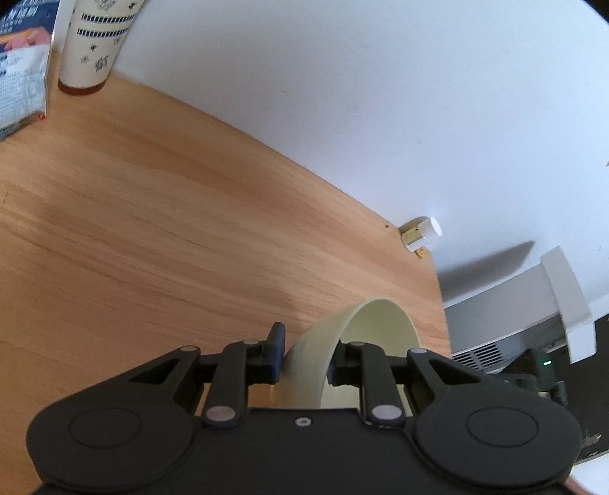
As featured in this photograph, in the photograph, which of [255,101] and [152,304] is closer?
[152,304]

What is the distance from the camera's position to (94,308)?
156 millimetres

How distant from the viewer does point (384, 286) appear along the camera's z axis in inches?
15.67

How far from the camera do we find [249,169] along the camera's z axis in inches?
12.77

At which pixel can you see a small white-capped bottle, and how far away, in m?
(420,234), 0.470 m

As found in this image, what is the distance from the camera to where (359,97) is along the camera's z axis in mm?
303

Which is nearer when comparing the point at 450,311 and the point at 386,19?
the point at 386,19

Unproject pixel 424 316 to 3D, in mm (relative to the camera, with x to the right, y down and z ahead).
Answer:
(200, 104, 433)

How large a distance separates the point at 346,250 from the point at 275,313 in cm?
15.6

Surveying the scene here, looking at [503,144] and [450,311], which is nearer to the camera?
[503,144]

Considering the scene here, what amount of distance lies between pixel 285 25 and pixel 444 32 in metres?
0.179

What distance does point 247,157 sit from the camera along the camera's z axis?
330 mm

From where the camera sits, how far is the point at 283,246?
305 millimetres

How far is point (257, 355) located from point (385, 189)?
39.2cm

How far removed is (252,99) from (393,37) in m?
0.184

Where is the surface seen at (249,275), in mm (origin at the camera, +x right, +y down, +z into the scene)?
(-49, 20, 260)

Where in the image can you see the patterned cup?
(97,41)

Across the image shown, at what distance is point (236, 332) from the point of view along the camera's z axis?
0.742 feet

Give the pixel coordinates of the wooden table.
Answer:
(171,228)

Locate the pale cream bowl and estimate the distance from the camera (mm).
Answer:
[375,324], 177 mm

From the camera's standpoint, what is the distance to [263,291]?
0.861 feet
